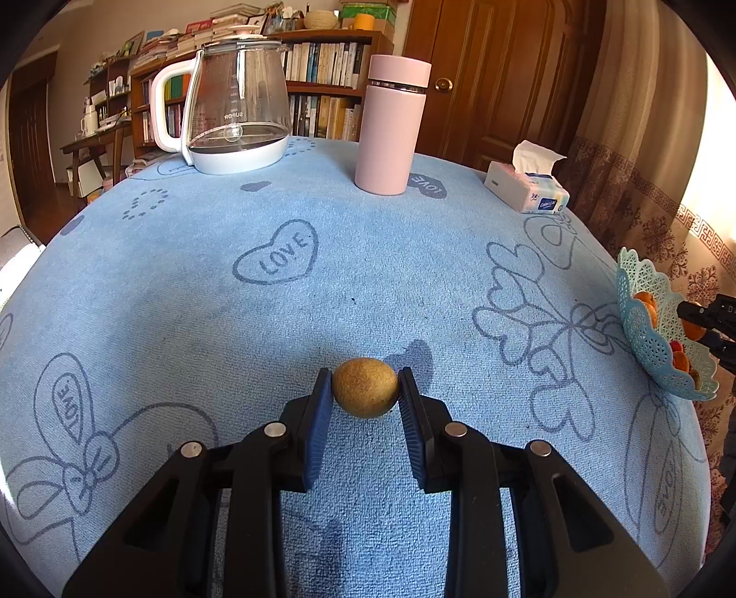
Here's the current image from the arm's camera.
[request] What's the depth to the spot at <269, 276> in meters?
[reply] 0.187
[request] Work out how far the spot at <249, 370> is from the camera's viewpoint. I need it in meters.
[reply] 0.137
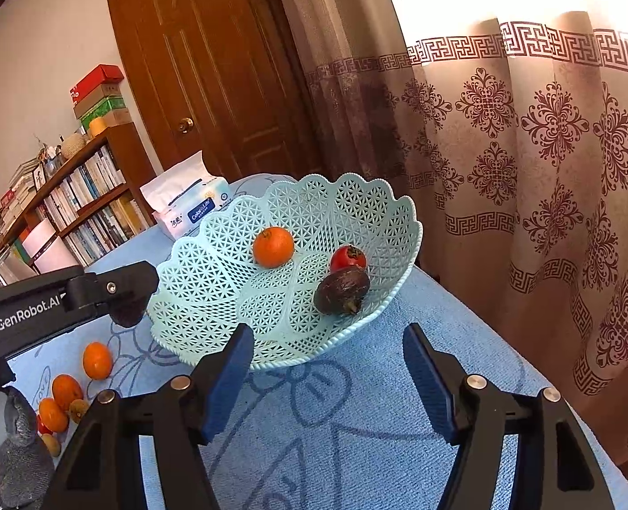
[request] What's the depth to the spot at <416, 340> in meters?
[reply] 0.091
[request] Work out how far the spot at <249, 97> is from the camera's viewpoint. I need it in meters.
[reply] 1.078
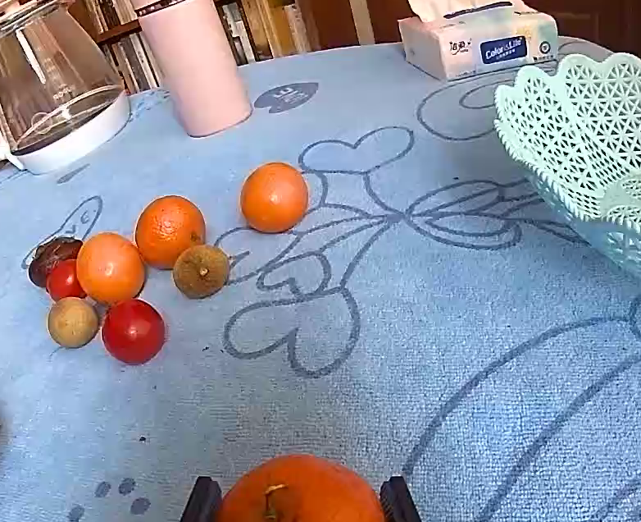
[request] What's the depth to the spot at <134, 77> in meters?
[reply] 1.516
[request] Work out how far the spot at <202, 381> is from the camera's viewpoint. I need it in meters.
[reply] 0.200
